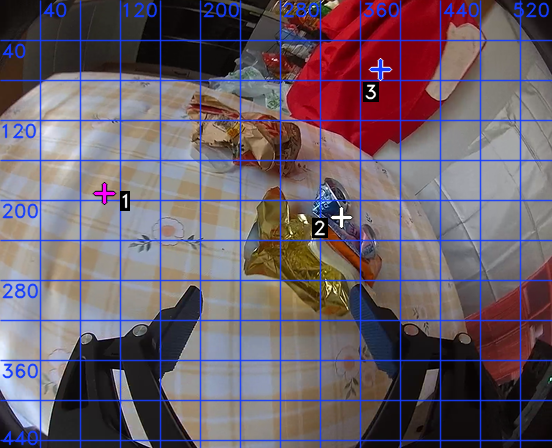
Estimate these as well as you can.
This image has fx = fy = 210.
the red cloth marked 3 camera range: 12.6 inches.
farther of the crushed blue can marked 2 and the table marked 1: The crushed blue can.
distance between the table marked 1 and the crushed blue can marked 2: 11.3 inches.
